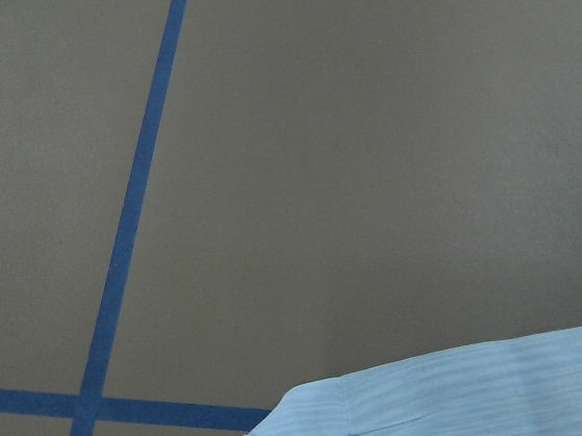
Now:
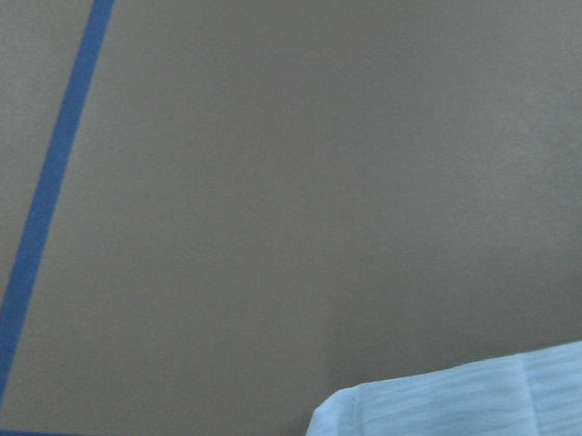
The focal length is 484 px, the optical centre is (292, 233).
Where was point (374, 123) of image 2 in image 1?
[390, 159]
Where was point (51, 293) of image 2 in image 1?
[141, 293]
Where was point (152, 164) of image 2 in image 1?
[215, 193]
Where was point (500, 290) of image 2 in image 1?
[493, 293]
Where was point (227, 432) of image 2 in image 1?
[281, 400]
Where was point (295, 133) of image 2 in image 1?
[327, 168]
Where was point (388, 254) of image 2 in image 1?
[404, 264]
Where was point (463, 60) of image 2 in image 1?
[462, 108]
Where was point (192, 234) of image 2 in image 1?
[248, 247]
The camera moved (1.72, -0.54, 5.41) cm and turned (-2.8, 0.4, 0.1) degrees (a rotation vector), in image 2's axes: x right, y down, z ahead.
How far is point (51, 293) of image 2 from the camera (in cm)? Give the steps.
In image 1: (141, 293)
Lens distortion: small
Without the rotation = (141, 293) rotated by (2.8, -0.4, -0.1) degrees = (138, 269)
Parallax in x = 138 − 51 = 87 px
Pixels from centre = 138 − 292 = -154 px
Depth = (focal length × move right − pixels from centre × move ahead) ÷ parallax = (484 × 1.72 − (-154) × 5.41) ÷ 87 = (832.48 − (-833.14)) ÷ 87 = 1665.62 ÷ 87 = 19.1 cm
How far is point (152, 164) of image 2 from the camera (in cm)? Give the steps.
In image 1: (215, 193)
Lens distortion: small
Without the rotation = (215, 193) rotated by (2.8, -0.4, -0.1) degrees = (211, 169)
Parallax in x = 211 − 152 = 59 px
Pixels from centre = 211 − 292 = -81 px
Depth = (focal length × move right − pixels from centre × move ahead) ÷ parallax = (484 × 1.72 − (-81) × 5.41) ÷ 59 = (832.48 − (-438.21)) ÷ 59 = 1270.69 ÷ 59 = 21.5 cm
